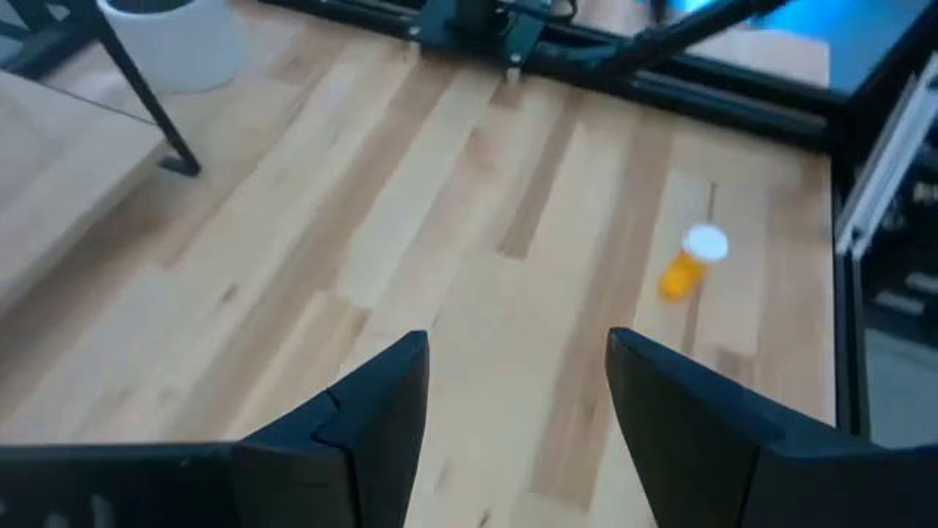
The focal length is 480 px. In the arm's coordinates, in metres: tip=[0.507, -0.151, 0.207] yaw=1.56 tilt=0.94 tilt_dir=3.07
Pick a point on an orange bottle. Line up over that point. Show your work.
Orange bottle: at (691, 263)
Going straight down, the gripper lands at: (463, 493)
Gap right in the picture ≈ 0.150 m
Gap up in the picture ≈ 0.135 m
Picture right, in the arm's axes = (cos(yaw), sin(yaw)) = (cos(1.56), sin(1.56)) = (0.011, 1.000)
Picture up, in the arm's axes = (-sin(yaw), cos(yaw)) = (-1.000, 0.011)
Move = gap right × picture right + gap up × picture up = 0.150 × (0.011, 1.000) + 0.135 × (-1.000, 0.011) = (-0.133, 0.151) m
New position = tip + move = (0.507, -0.151) + (-0.133, 0.151) = (0.374, 0.000) m
Distance to move = √((-0.133)² + 0.151²) = 0.201 m
Lined up before moving (within 0.02 m)? 0.201 ≥ 0.02, so no
